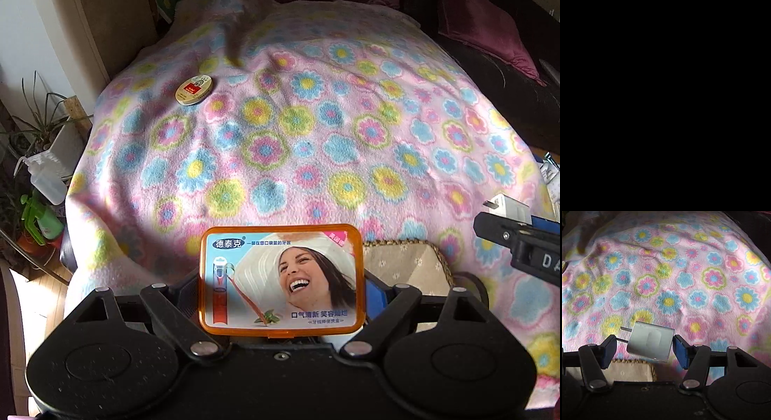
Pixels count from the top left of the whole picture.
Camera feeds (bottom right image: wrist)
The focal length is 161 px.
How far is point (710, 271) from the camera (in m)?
0.399
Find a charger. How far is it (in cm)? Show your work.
Location: (651, 343)
Edge pixels: (641, 356), (648, 323)
Span in pixels = √((648 - 641)² + (356 - 323)²) = 34 px
Real span ≈ 2.8 cm
Distance = focal length · real span / span in pixels = 161 · 2.8 / 34 = 13.3 cm
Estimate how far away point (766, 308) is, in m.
0.260
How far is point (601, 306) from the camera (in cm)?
38.9
